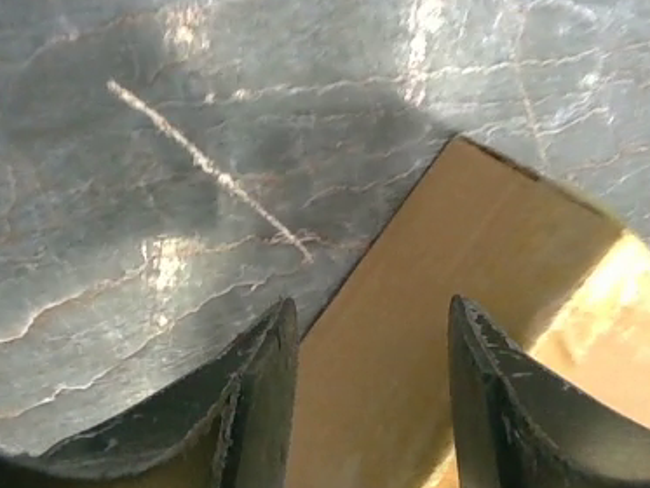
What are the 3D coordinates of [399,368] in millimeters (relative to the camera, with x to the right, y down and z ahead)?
(19, 31, 168)

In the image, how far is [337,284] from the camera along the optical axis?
191 mm

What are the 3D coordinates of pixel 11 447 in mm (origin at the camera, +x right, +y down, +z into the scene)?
(-74, 48, 168)

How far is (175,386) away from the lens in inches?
3.93

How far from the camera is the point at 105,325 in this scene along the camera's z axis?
0.165 meters

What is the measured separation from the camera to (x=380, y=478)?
15.7 centimetres

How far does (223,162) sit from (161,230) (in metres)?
0.021

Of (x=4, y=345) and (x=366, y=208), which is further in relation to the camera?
(x=366, y=208)

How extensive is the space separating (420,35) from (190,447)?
0.124 m

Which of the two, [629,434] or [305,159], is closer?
[629,434]

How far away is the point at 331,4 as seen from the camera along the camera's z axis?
15.3 centimetres

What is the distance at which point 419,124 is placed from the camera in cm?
17.9

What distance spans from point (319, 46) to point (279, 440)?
87mm

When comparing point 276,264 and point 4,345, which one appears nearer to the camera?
point 4,345

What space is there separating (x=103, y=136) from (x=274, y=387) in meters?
0.066

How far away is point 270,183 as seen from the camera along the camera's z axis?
0.548 ft

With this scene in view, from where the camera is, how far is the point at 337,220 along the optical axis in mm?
182

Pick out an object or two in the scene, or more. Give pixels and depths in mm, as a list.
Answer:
- express box [509,283]: 157 mm
